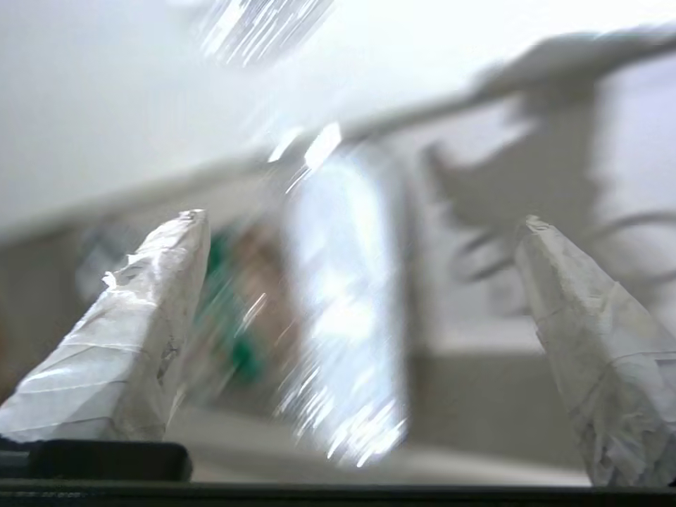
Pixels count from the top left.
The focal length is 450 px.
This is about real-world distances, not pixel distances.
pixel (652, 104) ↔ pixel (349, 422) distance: 13.1 in
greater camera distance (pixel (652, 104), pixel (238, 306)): pixel (238, 306)
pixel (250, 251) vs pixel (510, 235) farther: pixel (250, 251)
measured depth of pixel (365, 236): 16.1 in
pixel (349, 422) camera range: 14.7 in
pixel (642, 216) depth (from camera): 14.0 in
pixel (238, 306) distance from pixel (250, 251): 2.7 in
